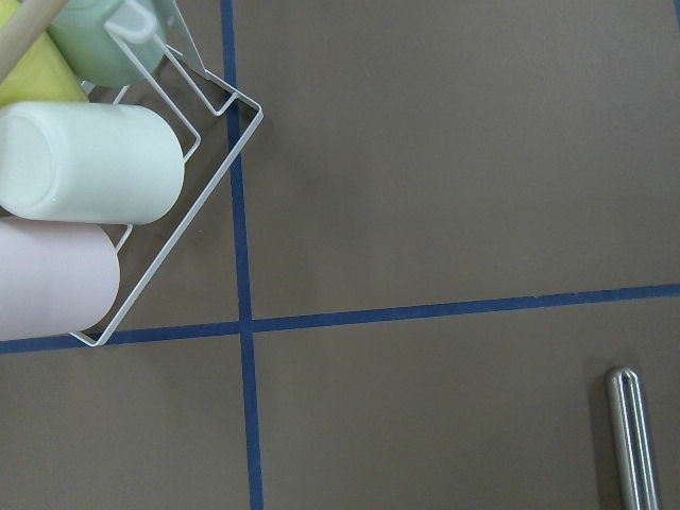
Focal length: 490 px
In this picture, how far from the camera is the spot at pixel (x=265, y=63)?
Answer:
413mm
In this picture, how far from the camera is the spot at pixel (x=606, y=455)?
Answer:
389mm
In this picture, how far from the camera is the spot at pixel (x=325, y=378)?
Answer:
386mm
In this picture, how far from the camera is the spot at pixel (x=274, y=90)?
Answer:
411mm
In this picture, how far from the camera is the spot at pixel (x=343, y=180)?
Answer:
405mm
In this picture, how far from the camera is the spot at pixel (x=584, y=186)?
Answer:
413mm
